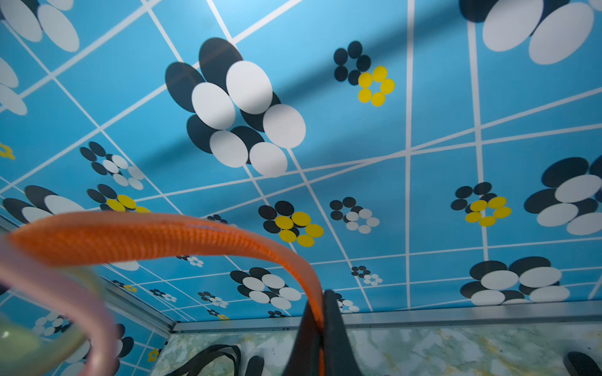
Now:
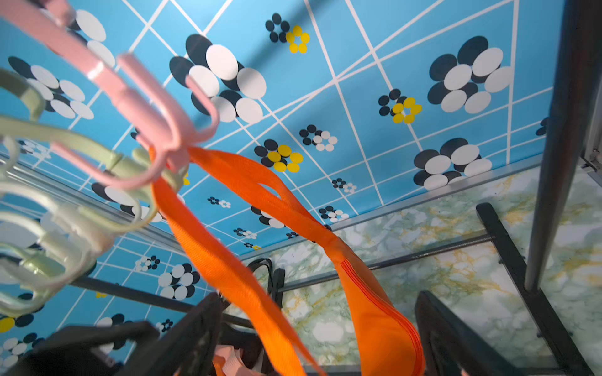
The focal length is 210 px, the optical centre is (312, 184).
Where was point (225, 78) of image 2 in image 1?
[247, 110]
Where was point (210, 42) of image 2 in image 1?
[239, 56]
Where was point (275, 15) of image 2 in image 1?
[354, 44]
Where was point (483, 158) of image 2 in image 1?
[562, 286]
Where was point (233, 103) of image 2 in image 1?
[248, 146]
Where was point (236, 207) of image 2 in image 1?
[210, 268]
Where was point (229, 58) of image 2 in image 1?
[262, 85]
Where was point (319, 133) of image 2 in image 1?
[357, 209]
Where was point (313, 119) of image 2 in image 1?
[355, 192]
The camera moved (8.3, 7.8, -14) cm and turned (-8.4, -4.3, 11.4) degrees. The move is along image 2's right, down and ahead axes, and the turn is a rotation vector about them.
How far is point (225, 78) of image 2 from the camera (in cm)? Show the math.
In image 1: (247, 110)
Lens distortion: small, but non-square pixels can throw off triangulation
Depth by eye ≈ 39.2 cm
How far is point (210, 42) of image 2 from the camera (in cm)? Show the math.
In image 1: (239, 56)
Lens distortion: small, but non-square pixels can throw off triangulation
Depth by eye ≈ 35.3 cm
